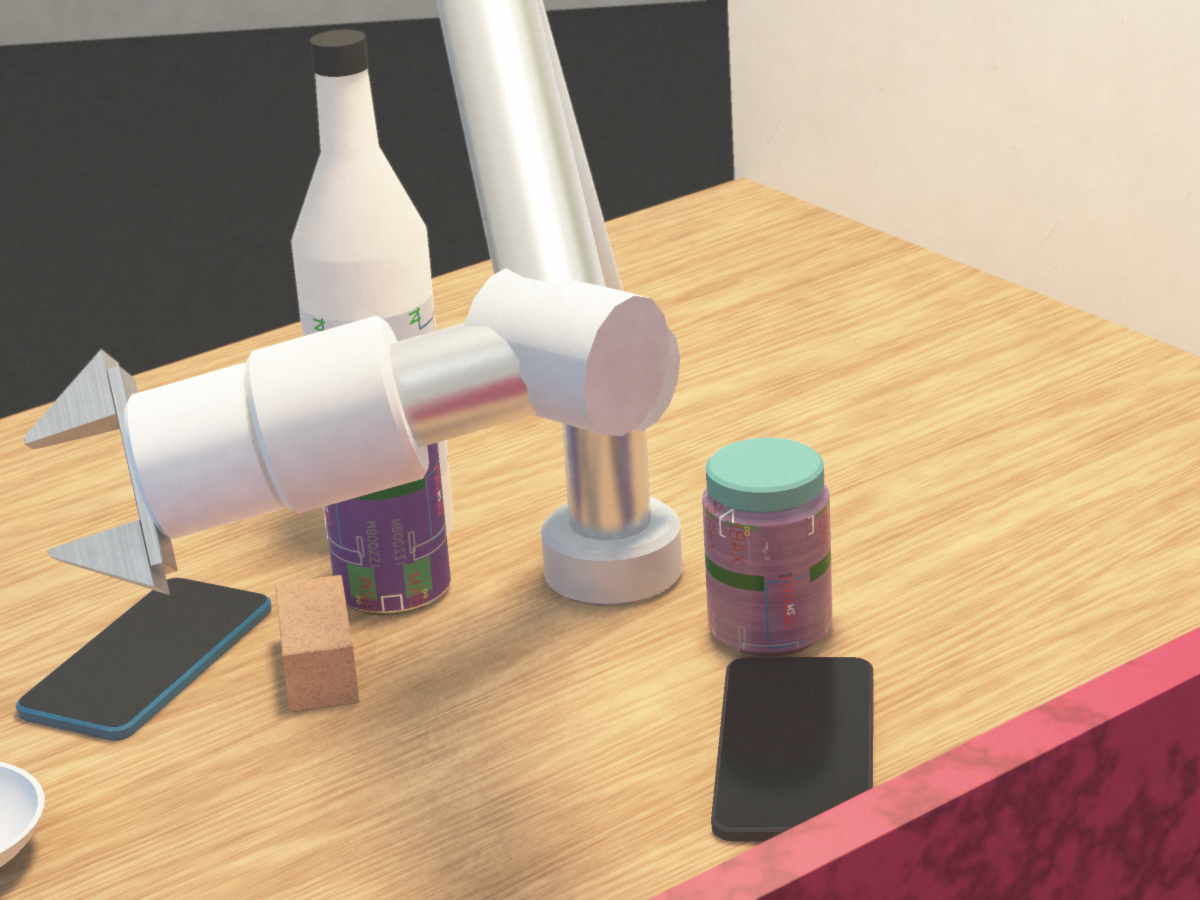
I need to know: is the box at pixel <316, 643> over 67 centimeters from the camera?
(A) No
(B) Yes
B
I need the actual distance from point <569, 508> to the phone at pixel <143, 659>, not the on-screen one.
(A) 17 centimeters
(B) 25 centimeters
B
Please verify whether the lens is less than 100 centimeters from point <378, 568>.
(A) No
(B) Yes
A
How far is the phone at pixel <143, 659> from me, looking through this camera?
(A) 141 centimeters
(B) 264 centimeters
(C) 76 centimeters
A
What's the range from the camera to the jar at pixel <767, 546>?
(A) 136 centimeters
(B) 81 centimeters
A
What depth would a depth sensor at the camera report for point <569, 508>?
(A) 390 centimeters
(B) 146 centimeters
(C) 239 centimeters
B
